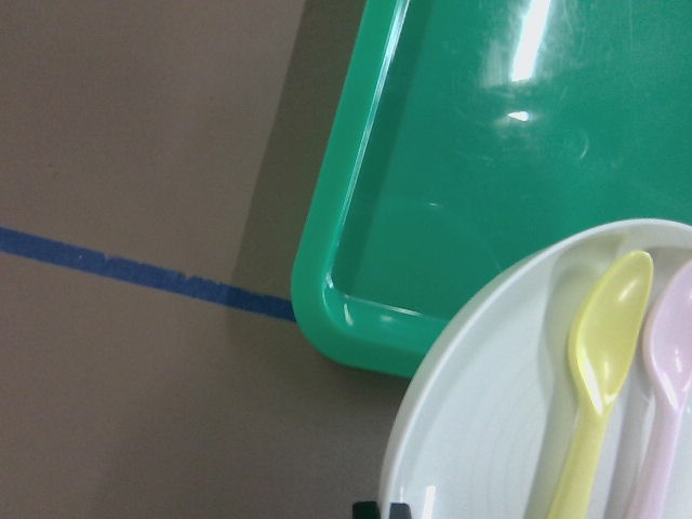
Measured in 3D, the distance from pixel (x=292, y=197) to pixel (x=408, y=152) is 6.0cm.
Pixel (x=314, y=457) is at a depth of 25.2cm.
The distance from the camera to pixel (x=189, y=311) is 22.7cm.
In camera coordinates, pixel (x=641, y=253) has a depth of 17.0cm.
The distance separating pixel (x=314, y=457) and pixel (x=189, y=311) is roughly 9.7cm.
